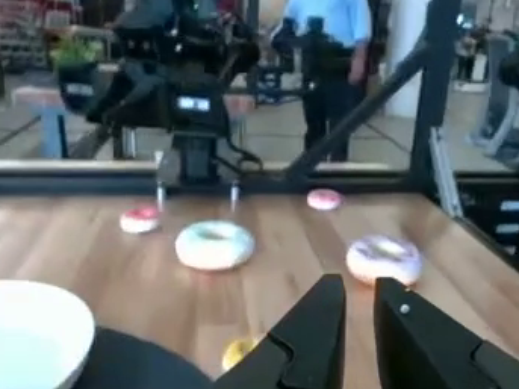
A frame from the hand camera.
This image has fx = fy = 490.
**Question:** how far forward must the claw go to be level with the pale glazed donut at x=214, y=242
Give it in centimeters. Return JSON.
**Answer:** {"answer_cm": 38.4}

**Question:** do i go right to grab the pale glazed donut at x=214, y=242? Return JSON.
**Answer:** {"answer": false}

